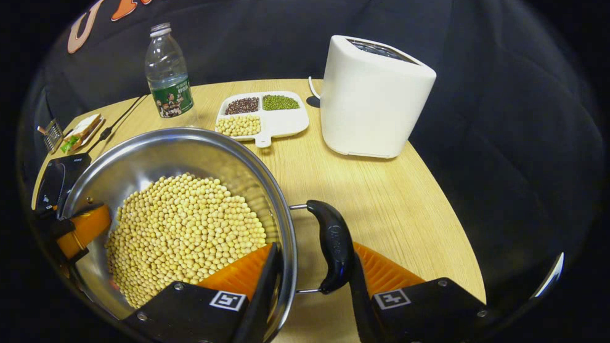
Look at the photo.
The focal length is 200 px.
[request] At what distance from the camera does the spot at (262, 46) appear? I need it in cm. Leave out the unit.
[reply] 42.6
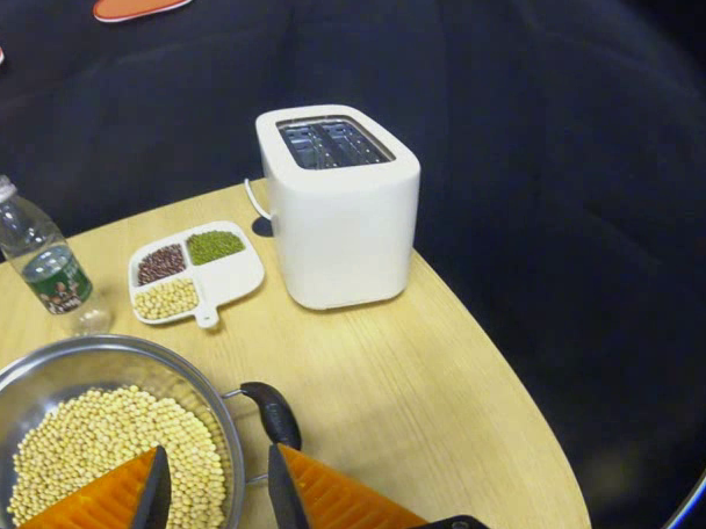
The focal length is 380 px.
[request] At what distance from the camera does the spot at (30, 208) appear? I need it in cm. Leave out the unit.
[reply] 23.4
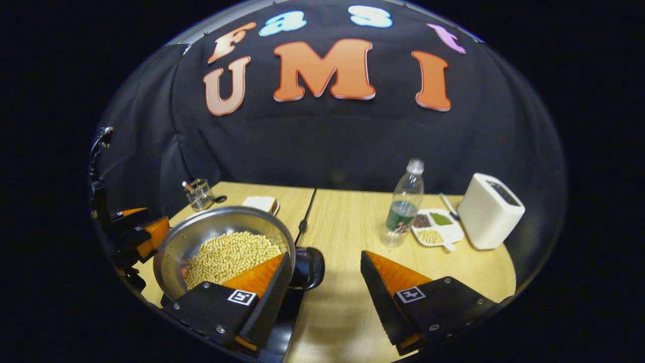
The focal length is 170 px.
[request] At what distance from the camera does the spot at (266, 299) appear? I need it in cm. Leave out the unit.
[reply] 6.6
